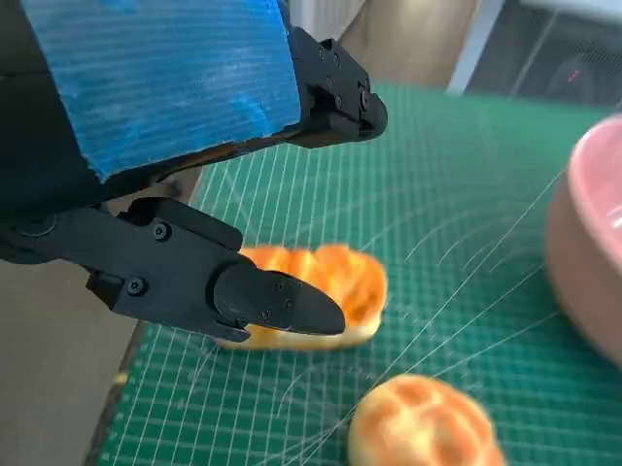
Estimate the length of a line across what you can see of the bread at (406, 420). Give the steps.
Real size ~ 6.5 cm
Edges: (353, 420), (489, 420)
Size in pixels = 489 - 353 = 136 px
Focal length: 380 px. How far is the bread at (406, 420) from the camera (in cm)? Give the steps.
Distance = focal length * real size / size in pixels = 380 * 6.5 / 136 = 18.2 cm
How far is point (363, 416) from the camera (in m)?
0.183
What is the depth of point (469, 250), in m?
0.300
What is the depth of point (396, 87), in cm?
42.7
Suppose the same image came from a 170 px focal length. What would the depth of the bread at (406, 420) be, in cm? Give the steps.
Distance = focal length * real size / size in pixels = 170 * 6.5 / 136 = 8.1 cm
